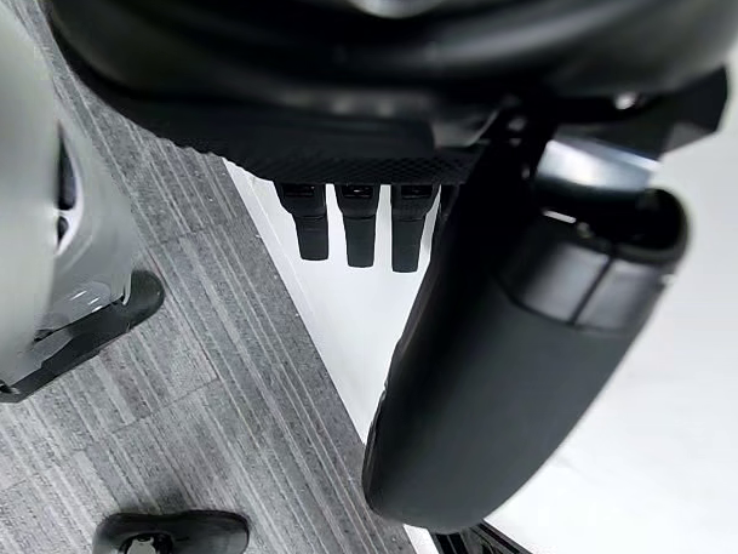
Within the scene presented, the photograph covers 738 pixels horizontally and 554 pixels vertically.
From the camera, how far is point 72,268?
154 mm

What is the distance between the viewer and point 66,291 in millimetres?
162

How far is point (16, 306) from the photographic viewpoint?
0.402 ft

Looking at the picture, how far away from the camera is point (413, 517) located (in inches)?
2.68

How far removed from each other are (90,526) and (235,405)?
231 millimetres

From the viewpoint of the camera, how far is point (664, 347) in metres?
0.115

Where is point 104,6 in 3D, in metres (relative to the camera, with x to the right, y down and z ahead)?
(-0.029, -0.030, 0.042)

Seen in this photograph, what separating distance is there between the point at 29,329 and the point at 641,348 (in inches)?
8.74

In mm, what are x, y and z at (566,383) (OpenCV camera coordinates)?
(27, 14, 47)

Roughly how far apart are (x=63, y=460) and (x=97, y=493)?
2.50 inches

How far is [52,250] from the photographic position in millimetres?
136

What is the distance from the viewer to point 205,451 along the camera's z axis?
531mm

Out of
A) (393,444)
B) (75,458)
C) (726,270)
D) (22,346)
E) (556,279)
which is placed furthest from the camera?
(75,458)

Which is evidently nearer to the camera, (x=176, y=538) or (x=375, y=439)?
(x=375, y=439)

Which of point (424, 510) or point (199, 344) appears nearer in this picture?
point (424, 510)

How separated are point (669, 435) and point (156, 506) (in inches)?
24.18

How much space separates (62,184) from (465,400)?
16.1 centimetres

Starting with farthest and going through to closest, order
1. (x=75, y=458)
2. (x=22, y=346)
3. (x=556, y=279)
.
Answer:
1. (x=75, y=458)
2. (x=22, y=346)
3. (x=556, y=279)

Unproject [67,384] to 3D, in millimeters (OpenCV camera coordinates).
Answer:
(-403, 144, 488)

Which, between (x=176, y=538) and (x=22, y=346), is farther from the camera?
(x=176, y=538)

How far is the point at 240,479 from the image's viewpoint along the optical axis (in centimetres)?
54.1

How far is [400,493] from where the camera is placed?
2.53 inches

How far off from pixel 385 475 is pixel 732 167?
105 mm
